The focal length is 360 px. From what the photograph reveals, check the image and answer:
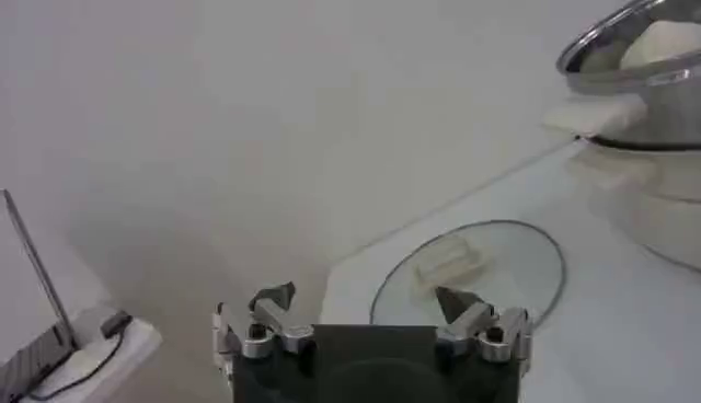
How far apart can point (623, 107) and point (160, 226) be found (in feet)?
2.81

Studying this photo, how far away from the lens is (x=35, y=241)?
86.8cm

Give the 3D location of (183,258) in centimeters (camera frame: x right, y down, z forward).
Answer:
(-39.4, 13.6, 86.2)

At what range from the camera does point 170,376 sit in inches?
40.70

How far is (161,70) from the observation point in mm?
685

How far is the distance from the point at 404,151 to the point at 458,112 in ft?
0.40

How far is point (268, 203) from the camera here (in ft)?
2.56

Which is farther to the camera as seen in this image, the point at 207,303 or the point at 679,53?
the point at 207,303

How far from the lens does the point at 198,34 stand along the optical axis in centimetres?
65.3

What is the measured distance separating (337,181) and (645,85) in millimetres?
538

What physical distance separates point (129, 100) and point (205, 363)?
2.344 feet

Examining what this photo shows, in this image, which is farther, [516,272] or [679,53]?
[516,272]

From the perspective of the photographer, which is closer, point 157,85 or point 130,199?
point 157,85

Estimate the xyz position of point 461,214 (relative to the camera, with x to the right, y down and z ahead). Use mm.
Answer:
(215, 23, 684)

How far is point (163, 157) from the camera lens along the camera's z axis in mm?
756

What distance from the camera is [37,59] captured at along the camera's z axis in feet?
2.28

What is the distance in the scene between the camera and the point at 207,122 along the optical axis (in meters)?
0.72
